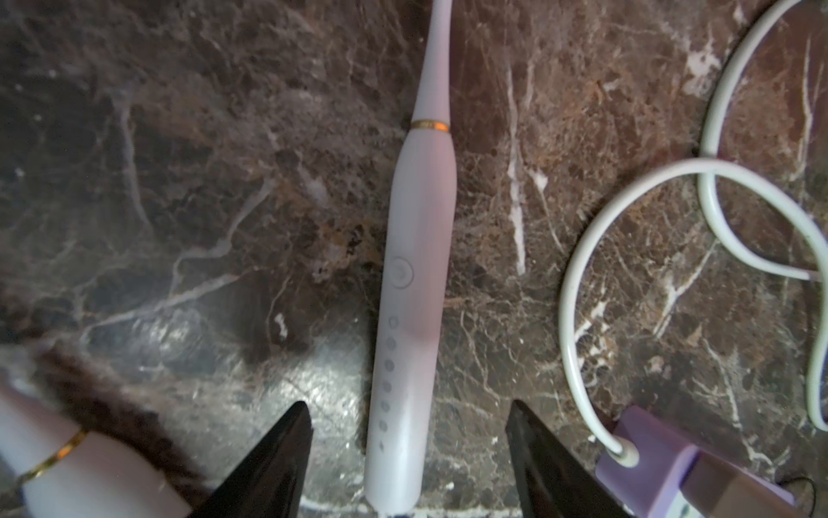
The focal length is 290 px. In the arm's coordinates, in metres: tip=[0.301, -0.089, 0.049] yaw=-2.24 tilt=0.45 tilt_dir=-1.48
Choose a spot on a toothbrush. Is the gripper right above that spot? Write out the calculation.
Toothbrush: pixel (424, 187)
Where the gripper would land: (396, 394)
Gap right in the picture ≈ 0.012 m
Gap up in the picture ≈ 0.069 m
Picture right, in the arm's axes = (cos(yaw), sin(yaw)) = (cos(-2.24), sin(-2.24)) = (-0.620, -0.784)
Picture up, in the arm's axes = (-sin(yaw), cos(yaw)) = (0.784, -0.620)
Move = gap right × picture right + gap up × picture up = 0.012 × (-0.620, -0.784) + 0.069 × (0.784, -0.620) = (0.047, -0.052) m
Goal = tip + move = (0.301, -0.089) + (0.047, -0.052) = (0.348, -0.141) m
Distance to move = √(0.047² + (-0.052)²) = 0.070 m
Lined up (within 0.02 m)? 0.070 ≥ 0.02, so no
